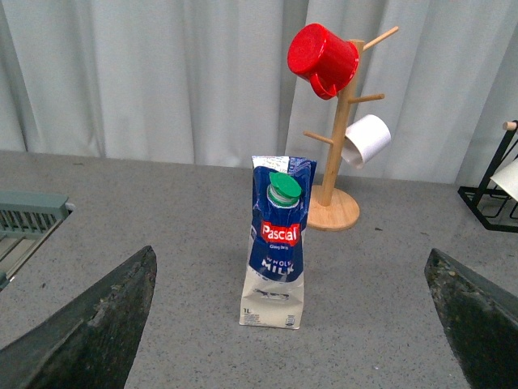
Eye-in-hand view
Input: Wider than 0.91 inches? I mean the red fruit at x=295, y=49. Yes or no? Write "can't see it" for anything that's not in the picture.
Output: can't see it
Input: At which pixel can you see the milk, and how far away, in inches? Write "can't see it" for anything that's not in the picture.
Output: x=276, y=252, 11.7 inches
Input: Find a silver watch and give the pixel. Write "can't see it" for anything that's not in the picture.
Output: can't see it
